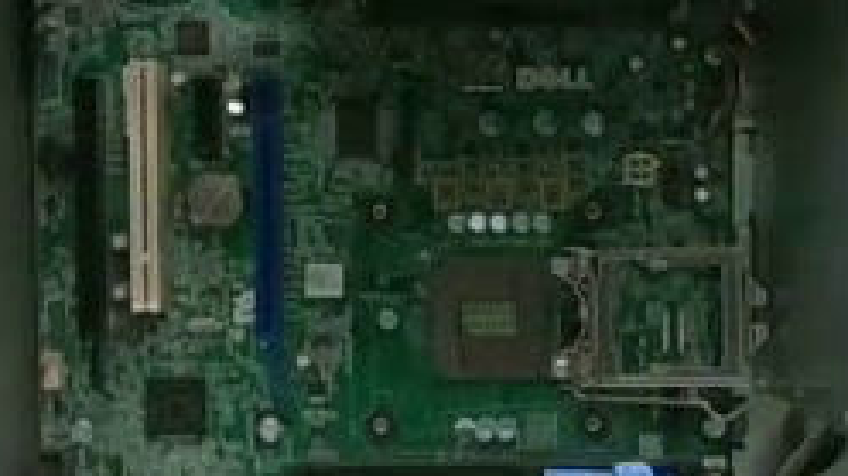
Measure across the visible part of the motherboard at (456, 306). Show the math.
Real span ≈ 24.7 cm
Edge pixels: (42, 306), (753, 306)
Apparent span = 753 - 42 = 711 px
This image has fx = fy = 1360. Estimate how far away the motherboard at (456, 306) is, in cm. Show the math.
Distance from the camera = focal length * real span / apparent span = 1360 * 24.7 / 711 = 47.2 cm
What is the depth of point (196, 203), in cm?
46.8
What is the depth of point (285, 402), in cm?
47.8
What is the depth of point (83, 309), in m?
0.469
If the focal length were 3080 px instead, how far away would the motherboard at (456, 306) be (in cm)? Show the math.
Distance from the camera = focal length * real span / apparent span = 3080 * 24.7 / 711 = 107.0 cm
